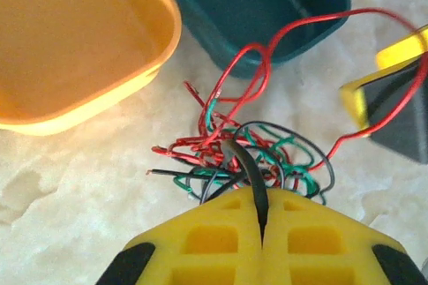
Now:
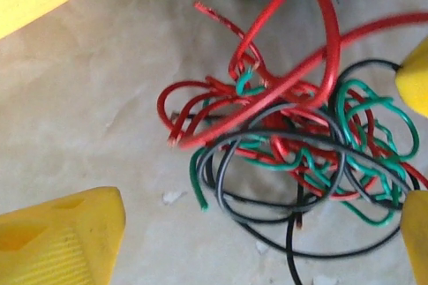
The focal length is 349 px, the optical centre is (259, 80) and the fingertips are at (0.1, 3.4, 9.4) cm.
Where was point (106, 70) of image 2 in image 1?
[161, 122]
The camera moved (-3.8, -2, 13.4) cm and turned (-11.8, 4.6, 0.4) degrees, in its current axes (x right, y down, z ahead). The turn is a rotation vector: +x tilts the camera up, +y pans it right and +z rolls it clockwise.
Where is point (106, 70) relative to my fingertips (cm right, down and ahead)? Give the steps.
Same point in image 1: (161, 122)
Lens distortion: small
Corrected for the turn = (161, 122) rotated by (11.8, -4.6, -0.4) degrees = (130, 51)
Disparity in x = 130 - 106 = 24 px
Pixels from centre = 130 - 259 = -129 px
Depth = (focal length * move right - pixels from centre * move ahead) / disparity = (349 * (-3.8) - (-129) * 13.4) / 24 = (-1326.2 - (-1728.6)) / 24 = 402.4 / 24 = 16.8 cm
Right of the camera = (x - centre x) * depth / focal length = (106 - 259) * 16.8 / 349 = -7.4 cm
Down from the camera = (y - centre y) * depth / focal length = (70 - 80) * 16.8 / 349 = -0.5 cm
From the fingertips = (right, down, depth) - fingertips = (-7.4, -0.5, 16.8) - (0.1, 3.4, 9.4) = (-7.5, -3.9, 7.4) cm
Would closing now pinch that exact spot? no
